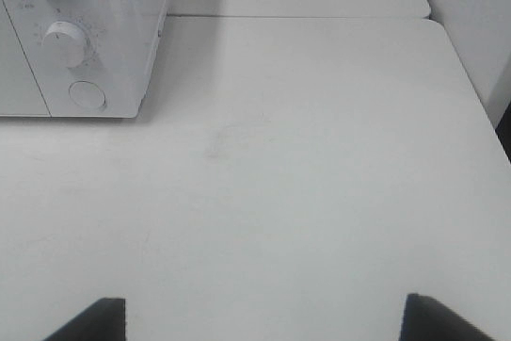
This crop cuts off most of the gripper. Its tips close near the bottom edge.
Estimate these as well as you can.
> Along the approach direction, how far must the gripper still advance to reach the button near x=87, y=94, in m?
Approximately 0.40 m
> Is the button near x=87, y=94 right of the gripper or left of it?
Left
